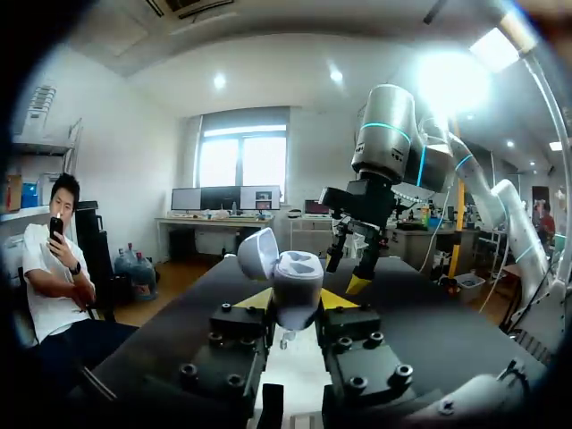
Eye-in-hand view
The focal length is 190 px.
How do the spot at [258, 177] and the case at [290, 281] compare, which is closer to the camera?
That's the case at [290, 281].
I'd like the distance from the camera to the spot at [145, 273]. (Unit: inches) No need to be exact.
52 in, roughly.
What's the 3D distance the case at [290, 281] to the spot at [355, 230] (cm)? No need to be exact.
approx 24 cm
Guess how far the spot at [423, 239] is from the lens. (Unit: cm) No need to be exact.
131 cm, roughly.
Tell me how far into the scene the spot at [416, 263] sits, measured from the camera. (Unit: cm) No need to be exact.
Its depth is about 133 cm.
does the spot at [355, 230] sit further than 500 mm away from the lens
nope
